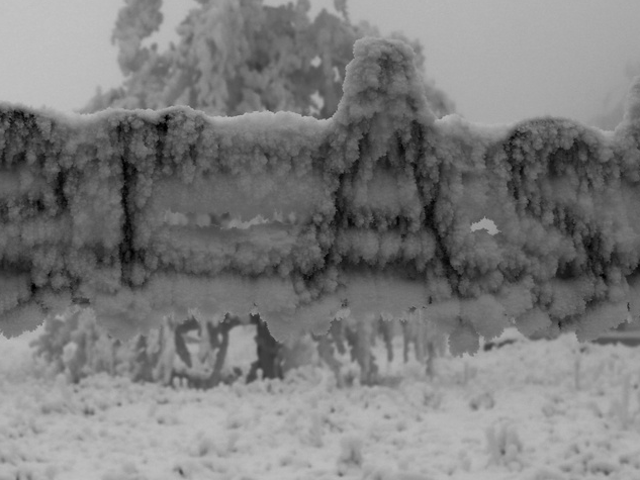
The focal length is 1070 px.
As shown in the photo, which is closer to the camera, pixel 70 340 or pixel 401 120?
pixel 401 120

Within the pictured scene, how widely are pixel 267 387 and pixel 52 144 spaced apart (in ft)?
25.2

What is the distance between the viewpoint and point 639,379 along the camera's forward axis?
28.9ft

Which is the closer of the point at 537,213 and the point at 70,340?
the point at 537,213

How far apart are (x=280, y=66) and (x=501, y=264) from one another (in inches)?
331

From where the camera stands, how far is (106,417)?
7526 mm

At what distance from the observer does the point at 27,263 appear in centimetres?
129

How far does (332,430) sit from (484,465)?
3.89 ft

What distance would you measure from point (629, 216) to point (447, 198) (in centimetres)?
23

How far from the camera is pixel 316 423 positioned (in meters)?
6.86

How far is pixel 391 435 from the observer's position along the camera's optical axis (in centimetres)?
698

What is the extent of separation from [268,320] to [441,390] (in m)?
7.31

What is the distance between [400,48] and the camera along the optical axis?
1.38 metres

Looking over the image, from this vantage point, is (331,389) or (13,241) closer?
(13,241)

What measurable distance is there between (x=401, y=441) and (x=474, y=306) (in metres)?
5.56

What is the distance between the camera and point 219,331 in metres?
9.76

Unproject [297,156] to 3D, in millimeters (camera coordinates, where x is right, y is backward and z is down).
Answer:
(-30, -1348, -105)

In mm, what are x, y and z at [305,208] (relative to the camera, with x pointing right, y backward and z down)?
(-20, -1355, -39)

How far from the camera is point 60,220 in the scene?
1290mm

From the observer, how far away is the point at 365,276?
1381 millimetres

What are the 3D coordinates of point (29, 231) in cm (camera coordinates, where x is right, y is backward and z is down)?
(-35, -127, -1)
